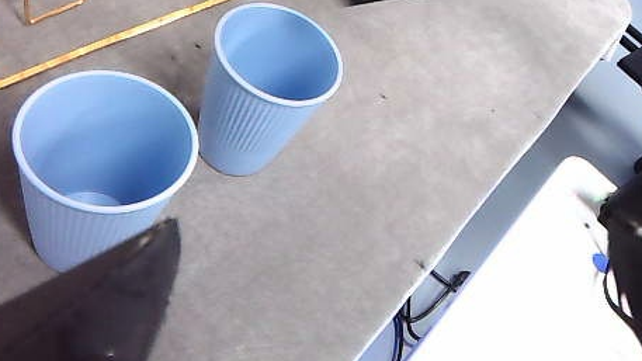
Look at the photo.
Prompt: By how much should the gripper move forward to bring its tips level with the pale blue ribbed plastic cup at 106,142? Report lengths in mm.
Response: ~222 mm

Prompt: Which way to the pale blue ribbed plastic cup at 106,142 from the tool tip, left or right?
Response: Left

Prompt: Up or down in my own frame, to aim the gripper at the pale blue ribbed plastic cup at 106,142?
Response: Down

